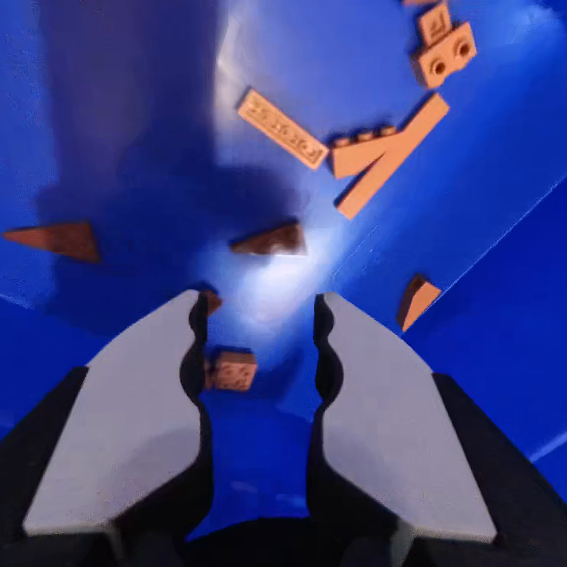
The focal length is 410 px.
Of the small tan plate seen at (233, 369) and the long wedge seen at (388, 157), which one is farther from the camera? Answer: the small tan plate
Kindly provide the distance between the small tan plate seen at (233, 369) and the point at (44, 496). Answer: 11.8 cm
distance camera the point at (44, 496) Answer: 6.1 cm
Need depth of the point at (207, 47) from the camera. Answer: 12.7 cm
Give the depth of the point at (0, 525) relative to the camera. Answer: 5.6 cm
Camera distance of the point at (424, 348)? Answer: 18.9 cm
